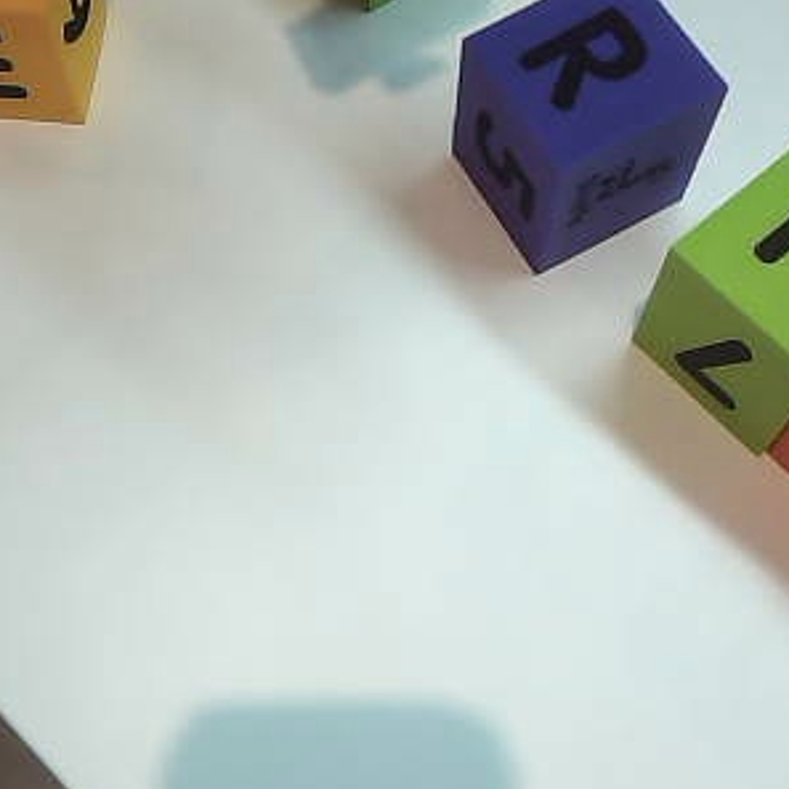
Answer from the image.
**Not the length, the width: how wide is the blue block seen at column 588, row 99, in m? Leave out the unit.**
0.071

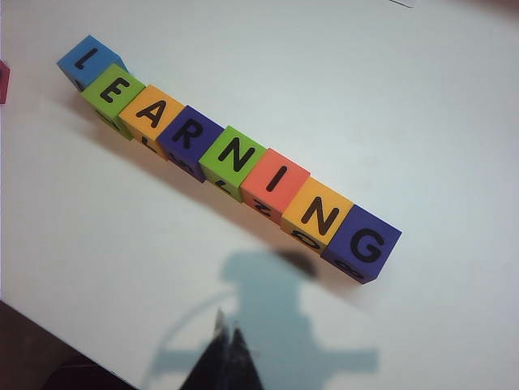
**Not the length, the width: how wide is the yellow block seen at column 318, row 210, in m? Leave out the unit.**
0.049

